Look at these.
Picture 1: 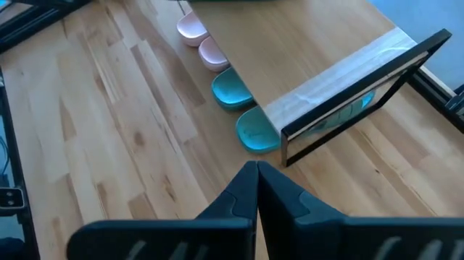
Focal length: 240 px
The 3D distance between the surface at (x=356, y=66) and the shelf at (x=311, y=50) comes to two inches.
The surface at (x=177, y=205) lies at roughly sixteen inches from the camera.
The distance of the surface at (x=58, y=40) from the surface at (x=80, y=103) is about nine inches.
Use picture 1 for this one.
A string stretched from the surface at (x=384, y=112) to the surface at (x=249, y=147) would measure nine inches.
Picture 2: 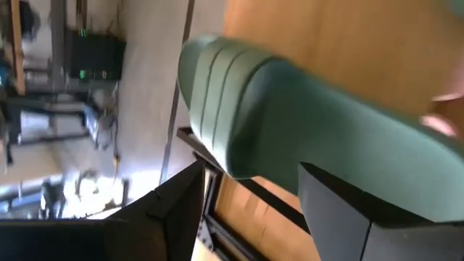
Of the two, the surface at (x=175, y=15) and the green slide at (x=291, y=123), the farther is the surface at (x=175, y=15).
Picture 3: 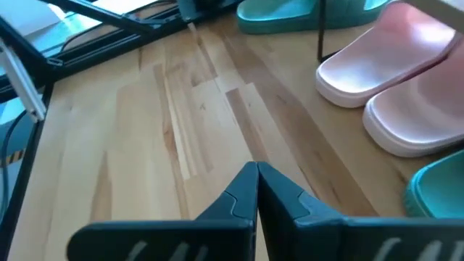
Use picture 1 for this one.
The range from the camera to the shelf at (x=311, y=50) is twelve inches.
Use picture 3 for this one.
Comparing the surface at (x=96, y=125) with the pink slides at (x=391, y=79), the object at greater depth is the surface at (x=96, y=125).
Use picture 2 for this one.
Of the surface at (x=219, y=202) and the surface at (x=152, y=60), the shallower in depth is the surface at (x=219, y=202).
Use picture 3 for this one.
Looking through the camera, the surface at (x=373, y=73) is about eleven inches away.
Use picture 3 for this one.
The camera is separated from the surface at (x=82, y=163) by fourteen inches.
